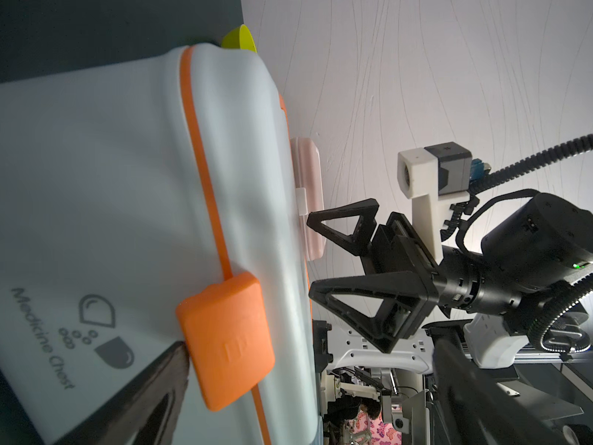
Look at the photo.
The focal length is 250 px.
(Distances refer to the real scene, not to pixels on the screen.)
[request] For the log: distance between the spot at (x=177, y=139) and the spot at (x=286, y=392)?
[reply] Close to 11.9 cm.
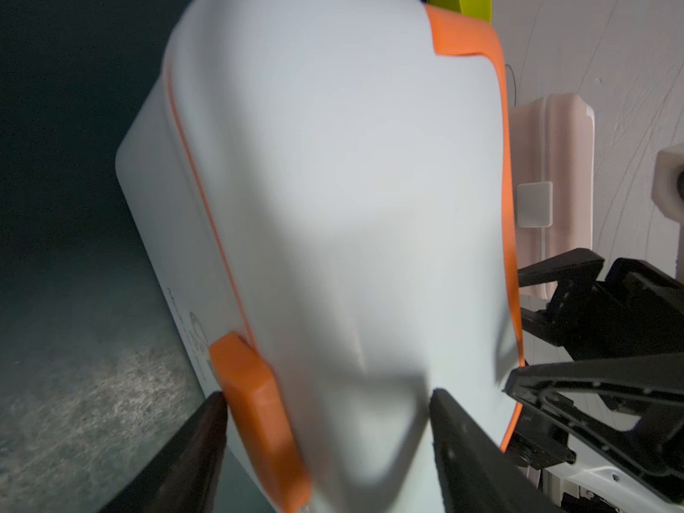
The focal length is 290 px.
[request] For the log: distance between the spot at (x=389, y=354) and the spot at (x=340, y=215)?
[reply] Close to 4.2 cm.
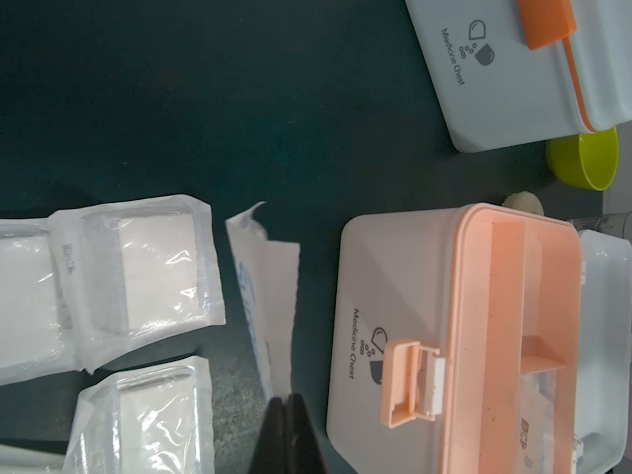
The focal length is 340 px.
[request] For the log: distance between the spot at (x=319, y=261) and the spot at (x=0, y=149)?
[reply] Close to 24.4 cm.
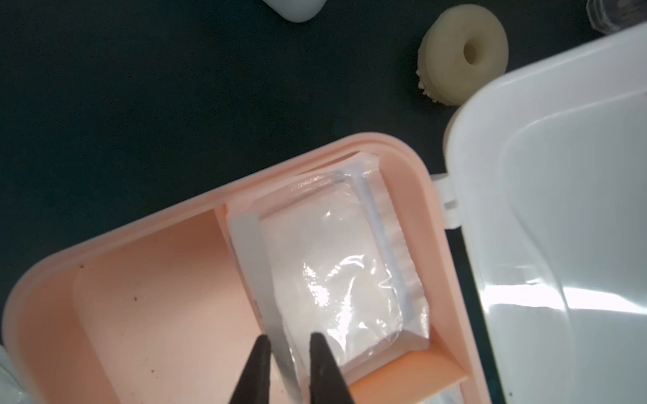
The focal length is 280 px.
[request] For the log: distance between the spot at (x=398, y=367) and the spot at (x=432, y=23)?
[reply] Close to 24.4 cm.
